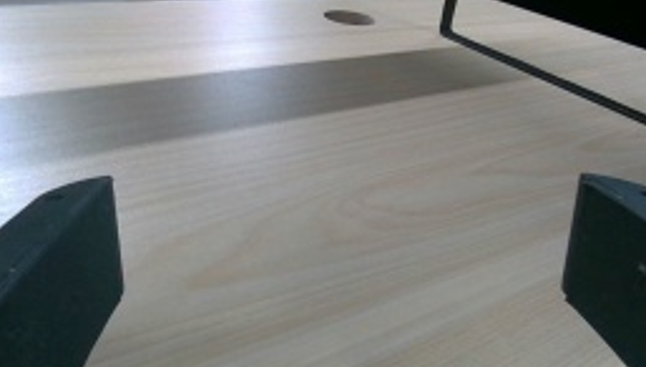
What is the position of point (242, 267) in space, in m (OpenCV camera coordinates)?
(-0.035, 0.036, 0.237)

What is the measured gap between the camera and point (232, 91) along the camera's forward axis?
0.406 metres

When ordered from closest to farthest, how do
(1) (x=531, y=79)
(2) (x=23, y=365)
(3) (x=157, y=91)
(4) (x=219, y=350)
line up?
(2) (x=23, y=365), (4) (x=219, y=350), (3) (x=157, y=91), (1) (x=531, y=79)

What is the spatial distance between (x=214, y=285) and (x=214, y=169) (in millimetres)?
95

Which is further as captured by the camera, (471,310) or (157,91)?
(157,91)

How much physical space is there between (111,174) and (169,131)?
59mm

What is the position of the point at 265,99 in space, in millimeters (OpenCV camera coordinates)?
(-43, -62, 400)

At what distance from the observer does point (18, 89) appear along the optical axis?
1.195ft

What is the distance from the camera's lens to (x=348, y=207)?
0.290 metres

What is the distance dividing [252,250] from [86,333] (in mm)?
163

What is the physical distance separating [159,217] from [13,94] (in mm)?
181

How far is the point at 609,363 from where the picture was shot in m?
0.215

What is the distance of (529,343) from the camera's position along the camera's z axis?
22.0 cm

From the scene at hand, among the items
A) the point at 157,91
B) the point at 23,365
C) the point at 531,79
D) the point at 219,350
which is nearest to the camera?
the point at 23,365

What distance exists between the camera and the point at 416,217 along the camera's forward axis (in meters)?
0.288

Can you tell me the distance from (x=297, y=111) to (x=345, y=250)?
0.156m

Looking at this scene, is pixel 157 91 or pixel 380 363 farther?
pixel 157 91

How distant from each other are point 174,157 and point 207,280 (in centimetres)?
10.9

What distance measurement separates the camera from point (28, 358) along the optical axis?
0.068 meters

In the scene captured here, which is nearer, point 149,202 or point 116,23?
point 149,202

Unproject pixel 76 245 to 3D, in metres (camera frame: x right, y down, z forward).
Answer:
(-0.037, 0.009, 0.081)

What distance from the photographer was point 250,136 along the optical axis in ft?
1.130

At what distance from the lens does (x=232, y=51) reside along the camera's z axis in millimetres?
487
